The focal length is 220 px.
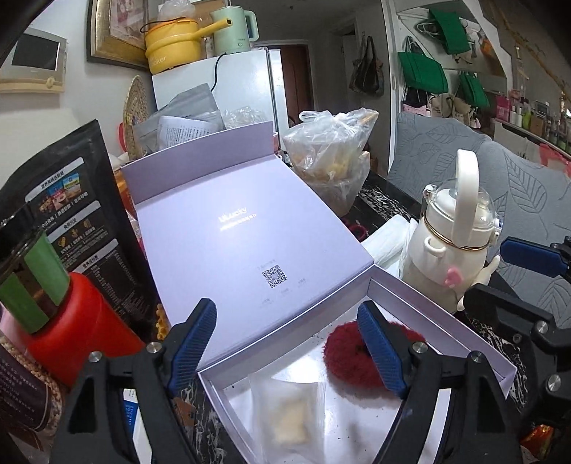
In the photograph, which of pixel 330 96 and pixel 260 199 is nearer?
pixel 260 199

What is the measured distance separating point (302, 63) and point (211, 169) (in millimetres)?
3783

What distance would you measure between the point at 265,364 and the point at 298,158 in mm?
287

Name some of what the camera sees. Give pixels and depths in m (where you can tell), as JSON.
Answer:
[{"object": "red bottle", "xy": [68, 316]}, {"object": "filled plastic bag", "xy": [329, 159], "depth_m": 0.338}, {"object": "clear plastic pouch", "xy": [288, 419]}, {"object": "black pouch", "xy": [79, 214]}]

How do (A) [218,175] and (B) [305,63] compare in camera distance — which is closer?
(A) [218,175]

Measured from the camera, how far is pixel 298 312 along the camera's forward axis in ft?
0.648

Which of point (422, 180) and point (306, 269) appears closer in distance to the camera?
point (306, 269)

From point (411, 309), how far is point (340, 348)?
0.101 m

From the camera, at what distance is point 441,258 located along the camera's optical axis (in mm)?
172

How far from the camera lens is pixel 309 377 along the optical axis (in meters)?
0.191

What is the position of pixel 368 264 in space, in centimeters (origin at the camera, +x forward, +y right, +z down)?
(23.9, 9.4, 3.6)

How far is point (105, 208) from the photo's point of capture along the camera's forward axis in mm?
182

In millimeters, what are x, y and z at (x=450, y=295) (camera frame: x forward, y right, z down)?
(171, 165, 61)

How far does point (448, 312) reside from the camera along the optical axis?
17.8 centimetres

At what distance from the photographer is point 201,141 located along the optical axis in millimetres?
261

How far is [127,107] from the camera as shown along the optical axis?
1.010 ft

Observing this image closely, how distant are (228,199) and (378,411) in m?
0.289

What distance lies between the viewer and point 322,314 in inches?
8.62
